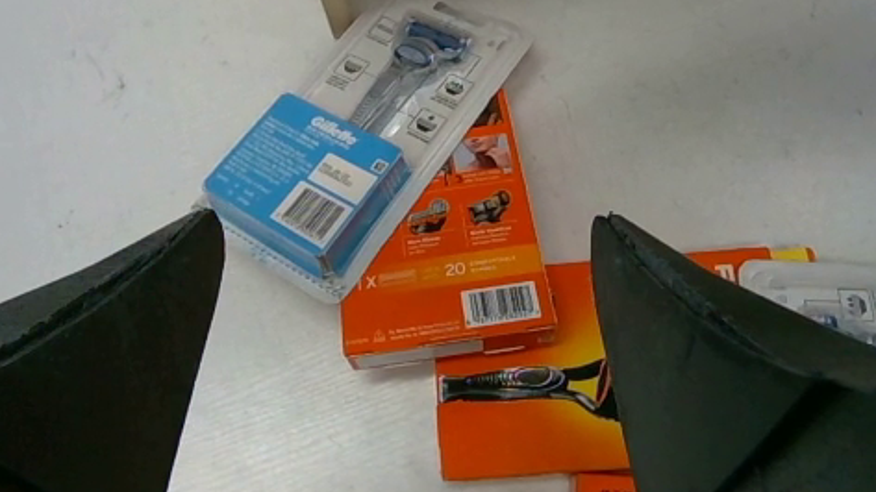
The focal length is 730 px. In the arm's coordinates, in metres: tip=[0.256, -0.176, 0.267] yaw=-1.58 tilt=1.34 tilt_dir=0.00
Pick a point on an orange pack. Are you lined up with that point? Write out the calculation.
Orange pack: pixel (534, 411)
Where the gripper would land if it went straight down: (446, 380)
Error right in the picture ≈ 0.042 m
Error up in the picture ≈ -0.014 m
Picture right, in the arm's axes = (cos(yaw), sin(yaw)) = (cos(-1.58), sin(-1.58)) = (-0.009, -1.000)
Picture up, in the arm's axes = (-sin(yaw), cos(yaw)) = (1.000, -0.009)
Move = error right * picture right + error up * picture up = 0.042 * (-0.009, -1.000) + (-0.014) * (1.000, -0.009) = (-0.014, -0.042) m
New position = tip + move = (0.256, -0.176) + (-0.014, -0.042) = (0.242, -0.218) m
Distance to move = sqrt((-0.014)^2 + (-0.042)^2) = 0.044 m
Lined up (within 0.02 m)? 0.044 >= 0.02, so no
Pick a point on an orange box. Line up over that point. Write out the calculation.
Orange box: pixel (456, 285)
Where the gripper would land if it went straight down: (446, 380)
Error right in the picture ≈ 0.006 m
Error up in the picture ≈ 0.040 m
Picture right, in the arm's axes = (cos(yaw), sin(yaw)) = (cos(-1.58), sin(-1.58)) = (-0.009, -1.000)
Picture up, in the arm's axes = (-sin(yaw), cos(yaw)) = (1.000, -0.009)
Move = error right * picture right + error up * picture up = 0.006 * (-0.009, -1.000) + 0.040 * (1.000, -0.009) = (0.040, -0.006) m
New position = tip + move = (0.256, -0.176) + (0.040, -0.006) = (0.296, -0.182) m
Distance to move = sqrt(0.040^2 + (-0.006)^2) = 0.040 m
Lined up already (within 0.02 m)? 0.040 >= 0.02, so no
